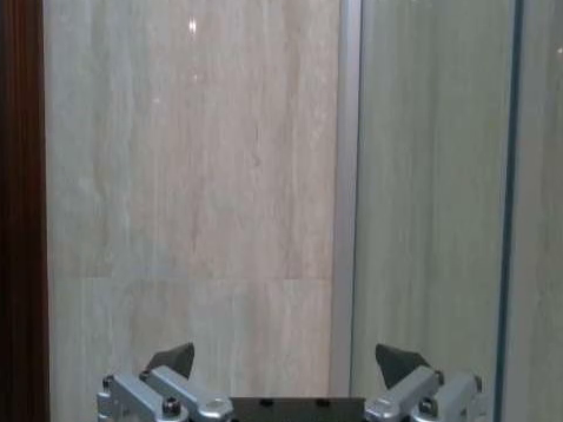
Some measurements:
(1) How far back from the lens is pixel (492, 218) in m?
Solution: 0.331 metres
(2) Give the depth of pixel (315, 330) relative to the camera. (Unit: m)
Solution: 0.678 metres
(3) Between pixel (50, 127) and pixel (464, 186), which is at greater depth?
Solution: Pixel (50, 127)
